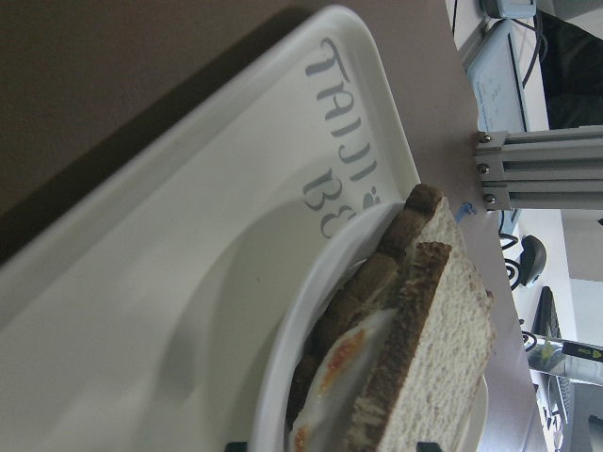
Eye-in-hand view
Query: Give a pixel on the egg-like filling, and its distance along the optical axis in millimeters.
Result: column 344, row 352, 191 millimetres
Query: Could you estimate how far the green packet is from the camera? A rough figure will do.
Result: no green packet in view
